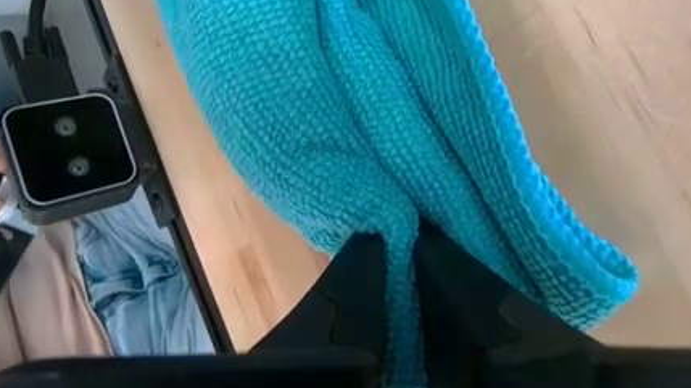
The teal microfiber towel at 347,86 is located thirty-five millimetres from the end effector's fingertips.
